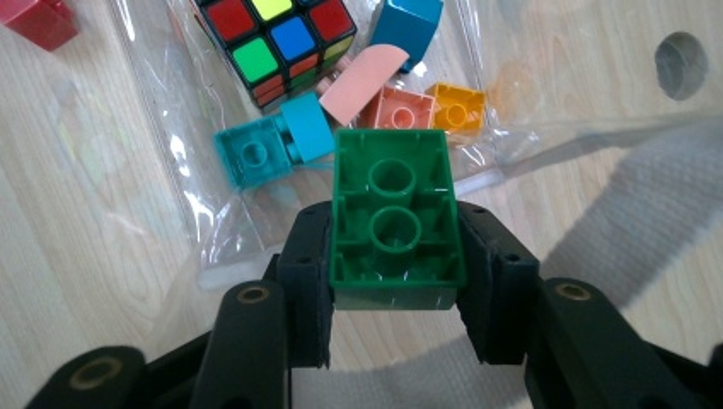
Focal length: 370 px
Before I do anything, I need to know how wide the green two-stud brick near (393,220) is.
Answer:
3.0 cm
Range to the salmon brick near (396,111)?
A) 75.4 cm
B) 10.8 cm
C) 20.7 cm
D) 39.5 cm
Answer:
C
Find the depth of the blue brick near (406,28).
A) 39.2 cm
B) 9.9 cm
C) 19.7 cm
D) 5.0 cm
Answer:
C
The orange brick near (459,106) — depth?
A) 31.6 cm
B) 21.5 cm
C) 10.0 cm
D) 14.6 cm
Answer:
B
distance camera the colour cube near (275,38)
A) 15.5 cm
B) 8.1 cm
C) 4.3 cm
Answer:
A
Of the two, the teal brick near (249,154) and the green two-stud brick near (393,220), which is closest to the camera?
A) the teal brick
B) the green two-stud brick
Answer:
B
